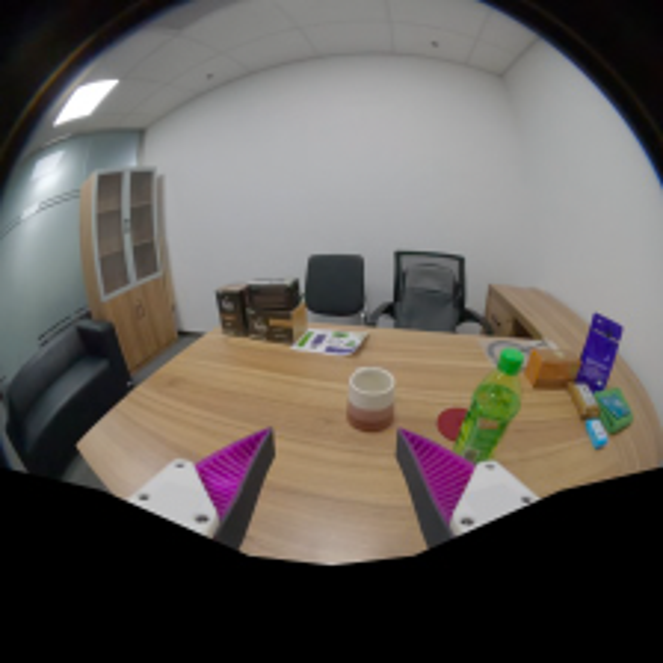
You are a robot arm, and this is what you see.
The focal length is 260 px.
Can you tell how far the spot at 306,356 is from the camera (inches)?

25.4 in

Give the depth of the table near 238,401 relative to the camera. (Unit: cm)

48.6 cm

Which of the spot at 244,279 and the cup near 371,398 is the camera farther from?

The spot at 244,279

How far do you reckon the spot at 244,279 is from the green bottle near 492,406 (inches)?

79.3 in

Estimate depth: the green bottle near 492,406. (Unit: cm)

22.9 cm

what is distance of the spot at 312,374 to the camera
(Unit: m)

0.574 m

